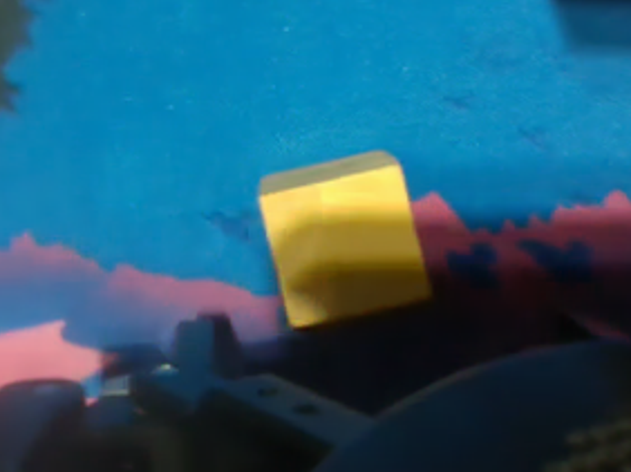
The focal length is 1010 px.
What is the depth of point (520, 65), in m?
0.234
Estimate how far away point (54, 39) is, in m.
0.240
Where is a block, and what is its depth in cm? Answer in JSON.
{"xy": [338, 218], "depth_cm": 20.8}
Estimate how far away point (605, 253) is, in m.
0.233
